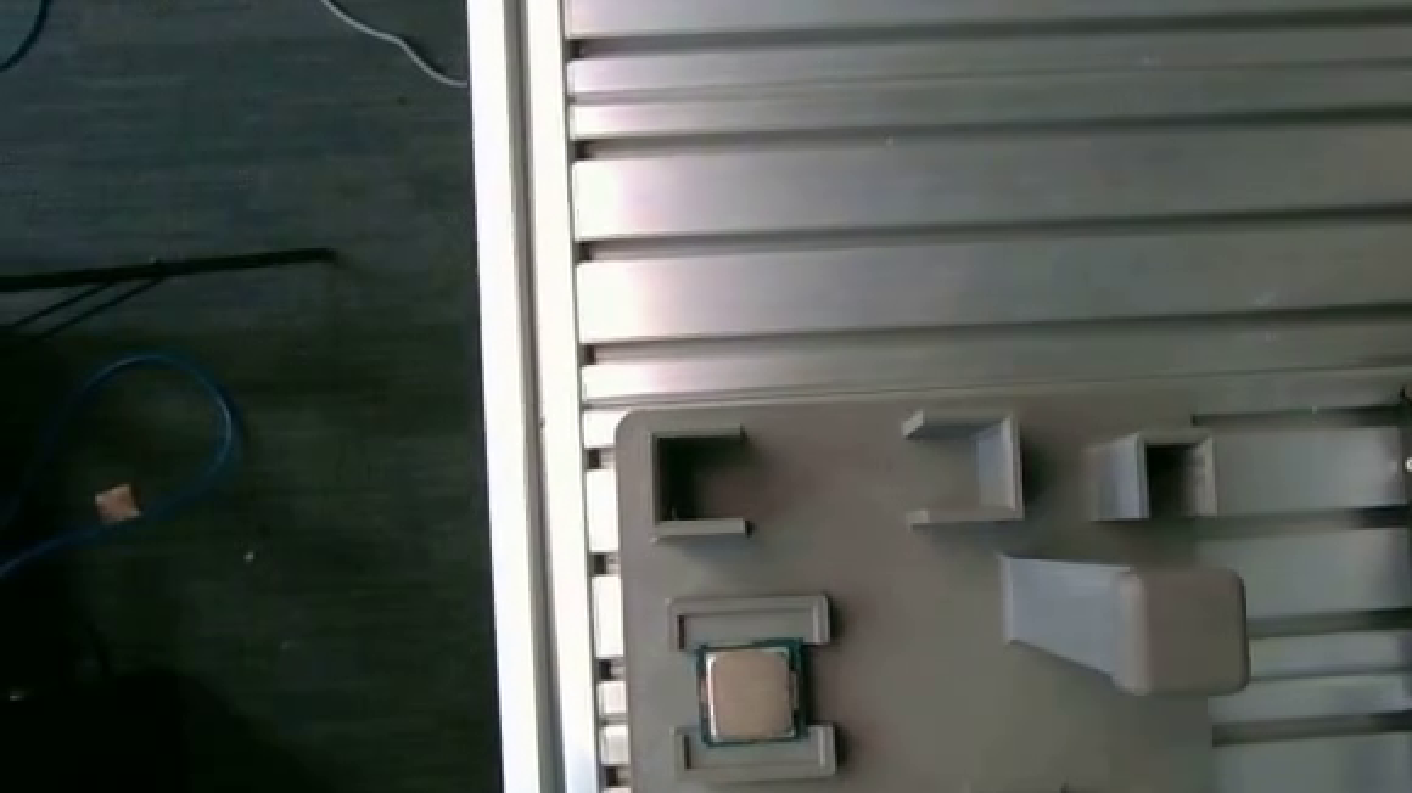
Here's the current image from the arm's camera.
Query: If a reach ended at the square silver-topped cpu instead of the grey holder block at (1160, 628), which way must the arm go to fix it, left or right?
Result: right
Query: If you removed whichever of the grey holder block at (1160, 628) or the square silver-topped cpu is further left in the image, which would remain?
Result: the grey holder block
